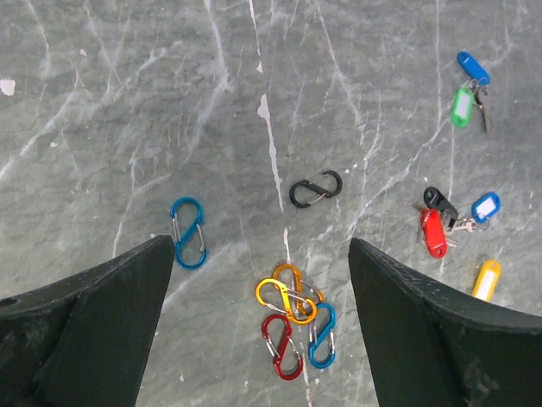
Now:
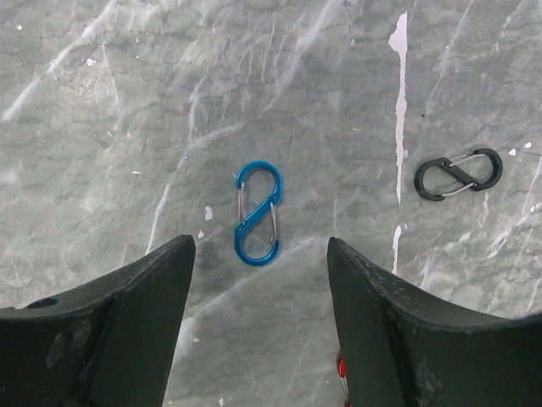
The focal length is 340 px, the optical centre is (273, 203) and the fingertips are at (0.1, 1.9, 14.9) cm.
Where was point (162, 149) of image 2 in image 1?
[114, 198]
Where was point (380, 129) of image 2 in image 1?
[261, 166]
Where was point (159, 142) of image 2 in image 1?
[111, 193]
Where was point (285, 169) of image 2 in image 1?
[203, 201]
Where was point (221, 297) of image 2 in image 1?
[170, 297]
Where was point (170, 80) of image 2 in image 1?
[114, 151]
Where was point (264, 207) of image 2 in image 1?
[192, 227]
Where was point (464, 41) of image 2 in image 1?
[304, 107]
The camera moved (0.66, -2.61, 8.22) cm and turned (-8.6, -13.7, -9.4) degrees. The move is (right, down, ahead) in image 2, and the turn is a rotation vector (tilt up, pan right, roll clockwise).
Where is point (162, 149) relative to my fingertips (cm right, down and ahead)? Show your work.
In image 1: (114, 198)
Lens distortion: small
Corrected for the turn = (114, 198) rotated by (8.6, 13.7, 9.4) degrees = (209, 131)
Shift in x = 209 − 162 = 47 px
Pixels from centre = 209 − 273 = -64 px
Depth = (focal length × move right − pixels from centre × move ahead) ÷ shift = (340 × 0.66 − (-64) × 8.22) ÷ 47 = (224.4 − (-526.08)) ÷ 47 = 750.48 ÷ 47 = 16.0 cm
Right of the camera = (x − centre x) × depth ÷ focal length = (162 − 273) × 16.0 ÷ 340 = -5.2 cm
Down from the camera = (y − centre y) × depth ÷ focal length = (149 − 203) × 16.0 ÷ 340 = -2.5 cm
Offset = (right, down, depth) − fingertips = (-5.2, -2.5, 16.0) − (0.1, 1.9, 14.9) = (-5.3, -4.4, 1.1) cm
Would the fingertips close on that exact spot? no
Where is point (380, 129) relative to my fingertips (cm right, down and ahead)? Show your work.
In image 1: (261, 166)
Lens distortion: small
Corrected for the turn = (261, 166) rotated by (8.6, 13.7, 9.4) degrees = (355, 117)
Shift in x = 355 − 380 = -25 px
Pixels from centre = 355 − 273 = 82 px
Depth = (focal length × move right − pixels from centre × move ahead) ÷ shift = (340 × 0.66 − 82 × 8.22) ÷ (-25) = (224.4 − 674.04) ÷ (-25) = -449.64 ÷ (-25) = 18.0 cm
Right of the camera = (x − centre x) × depth ÷ focal length = (380 − 273) × 18.0 ÷ 340 = 5.7 cm
Down from the camera = (y − centre y) × depth ÷ focal length = (129 − 203) × 18.0 ÷ 340 = -3.9 cm
Offset = (right, down, depth) − fingertips = (5.7, -3.9, 18.0) − (0.1, 1.9, 14.9) = (5.6, -5.8, 3.1) cm
Would the fingertips close on that exact spot? no
